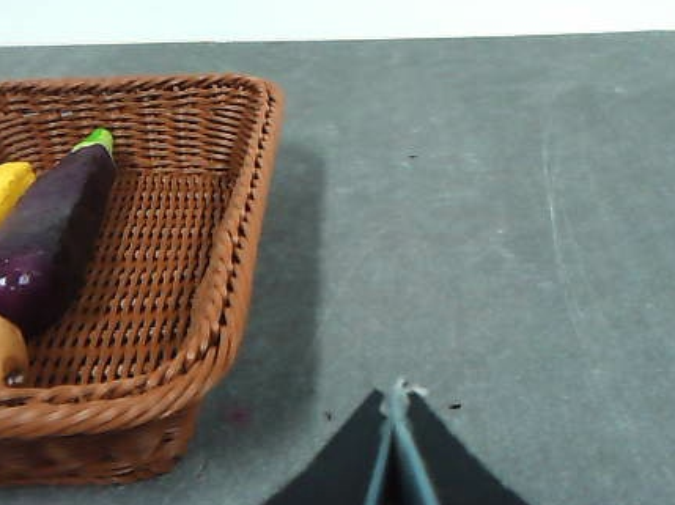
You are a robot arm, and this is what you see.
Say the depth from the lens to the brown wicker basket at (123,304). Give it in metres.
Somewhere near 0.348 m.
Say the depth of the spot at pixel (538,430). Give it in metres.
Somewhere near 0.277 m.
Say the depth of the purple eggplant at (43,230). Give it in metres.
Somewhere near 0.322 m.
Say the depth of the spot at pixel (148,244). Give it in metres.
Somewhere near 0.390 m.
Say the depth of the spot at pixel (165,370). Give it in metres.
Somewhere near 0.234 m.
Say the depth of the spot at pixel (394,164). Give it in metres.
Somewhere near 0.479 m.
